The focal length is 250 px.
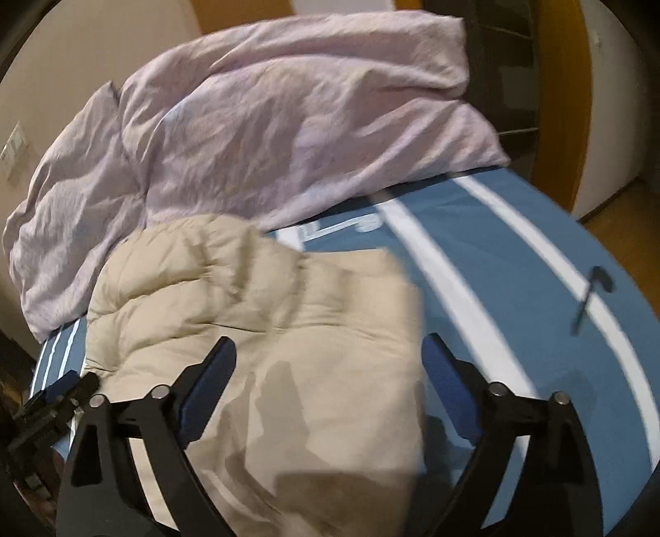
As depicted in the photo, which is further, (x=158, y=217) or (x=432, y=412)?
(x=158, y=217)

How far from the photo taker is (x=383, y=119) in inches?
10.76

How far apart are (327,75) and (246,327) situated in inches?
10.99

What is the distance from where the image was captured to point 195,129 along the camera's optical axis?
0.840 feet

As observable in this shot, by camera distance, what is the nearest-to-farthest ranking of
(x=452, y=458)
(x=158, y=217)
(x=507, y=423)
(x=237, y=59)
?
1. (x=507, y=423)
2. (x=452, y=458)
3. (x=237, y=59)
4. (x=158, y=217)

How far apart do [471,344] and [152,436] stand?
204 millimetres

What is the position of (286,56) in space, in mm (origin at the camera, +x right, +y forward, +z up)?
(-52, 232, 266)

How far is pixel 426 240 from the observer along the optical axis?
258mm

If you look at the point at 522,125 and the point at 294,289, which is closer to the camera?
the point at 294,289

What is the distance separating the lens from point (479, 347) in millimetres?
166

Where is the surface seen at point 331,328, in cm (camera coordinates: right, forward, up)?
(0.2, 15.3, -3.6)

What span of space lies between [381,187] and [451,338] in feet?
0.724

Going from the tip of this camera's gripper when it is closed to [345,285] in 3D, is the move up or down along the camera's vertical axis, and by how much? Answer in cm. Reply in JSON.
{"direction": "up", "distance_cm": 2.5}

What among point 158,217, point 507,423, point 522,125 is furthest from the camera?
point 522,125

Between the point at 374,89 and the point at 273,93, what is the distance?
0.122 m

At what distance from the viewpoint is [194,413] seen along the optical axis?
67mm

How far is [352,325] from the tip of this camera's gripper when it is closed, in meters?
0.028

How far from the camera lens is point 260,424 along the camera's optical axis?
11.4cm

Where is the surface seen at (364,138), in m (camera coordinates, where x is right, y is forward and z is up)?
(0.044, 0.275, 0.158)

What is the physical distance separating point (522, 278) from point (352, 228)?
0.203 m

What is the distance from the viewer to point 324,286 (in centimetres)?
17.1

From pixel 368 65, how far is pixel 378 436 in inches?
14.12

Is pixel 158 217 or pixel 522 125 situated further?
pixel 522 125

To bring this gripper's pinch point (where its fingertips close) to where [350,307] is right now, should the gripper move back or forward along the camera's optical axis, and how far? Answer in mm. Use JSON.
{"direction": "forward", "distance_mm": 34}

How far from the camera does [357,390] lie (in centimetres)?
12.3

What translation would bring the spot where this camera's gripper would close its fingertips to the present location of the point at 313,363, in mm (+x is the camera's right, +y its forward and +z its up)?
(-9, 7, -17)

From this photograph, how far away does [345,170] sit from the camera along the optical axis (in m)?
0.303
